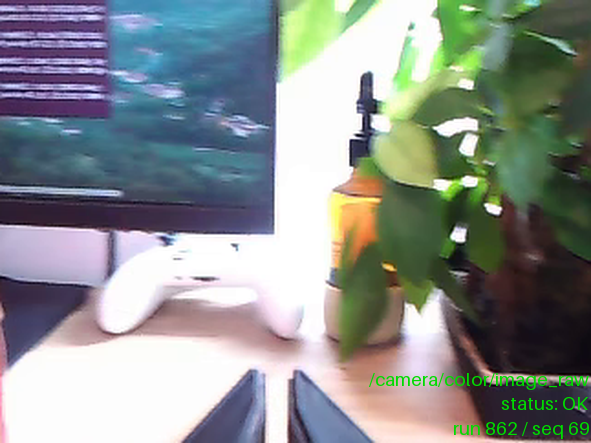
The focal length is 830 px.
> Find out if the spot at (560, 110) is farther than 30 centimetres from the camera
yes
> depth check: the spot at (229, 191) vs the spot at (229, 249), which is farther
spot at (229, 249)
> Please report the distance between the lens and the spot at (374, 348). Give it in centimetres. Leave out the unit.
59
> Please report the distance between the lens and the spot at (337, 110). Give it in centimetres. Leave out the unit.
57
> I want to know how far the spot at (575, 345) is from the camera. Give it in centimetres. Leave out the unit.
54
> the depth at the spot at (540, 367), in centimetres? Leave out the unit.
53
